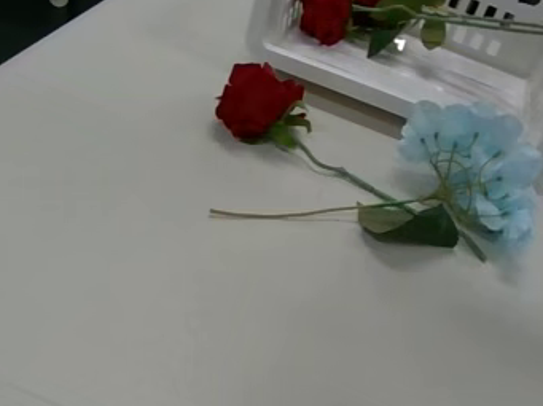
i wonder if the red rose located at (252, 101) is wider than 10 centimeters
=> no
What is the depth value of the red rose located at (252, 101), in cm? No need to be exact. Digits only.
=> 61
Work out how far the blue hydrangea located at (483, 167) is from the camera's viewpoint. In cm, please. No need to be exact. Digits only.
=> 61
